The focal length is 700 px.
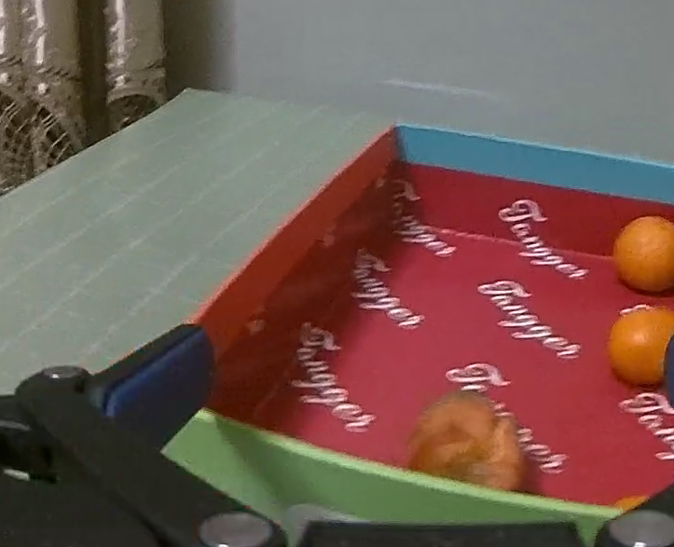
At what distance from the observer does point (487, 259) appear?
0.347 m

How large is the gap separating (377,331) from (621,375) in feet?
0.338

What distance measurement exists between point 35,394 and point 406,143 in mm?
291

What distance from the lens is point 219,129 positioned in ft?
1.744

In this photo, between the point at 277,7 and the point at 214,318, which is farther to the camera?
the point at 277,7

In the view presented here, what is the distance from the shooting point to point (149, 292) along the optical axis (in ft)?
1.064

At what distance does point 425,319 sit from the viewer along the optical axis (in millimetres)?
303

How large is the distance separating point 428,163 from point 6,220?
0.247 meters

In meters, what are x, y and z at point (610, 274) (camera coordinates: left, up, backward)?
(-0.136, -0.003, -0.330)

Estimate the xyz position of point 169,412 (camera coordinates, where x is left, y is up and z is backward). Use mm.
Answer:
(30, -25, -120)

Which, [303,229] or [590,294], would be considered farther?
[590,294]

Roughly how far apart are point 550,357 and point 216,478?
15.8 centimetres

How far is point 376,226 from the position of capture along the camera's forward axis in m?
0.352

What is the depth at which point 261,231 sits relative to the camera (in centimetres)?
37.8

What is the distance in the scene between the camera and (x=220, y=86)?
2.184ft

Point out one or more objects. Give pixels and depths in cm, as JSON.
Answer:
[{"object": "red-lined cardboard box", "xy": [292, 281], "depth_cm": 26.6}]

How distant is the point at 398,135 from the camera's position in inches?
14.14

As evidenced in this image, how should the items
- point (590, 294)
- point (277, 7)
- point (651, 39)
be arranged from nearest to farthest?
1. point (590, 294)
2. point (651, 39)
3. point (277, 7)
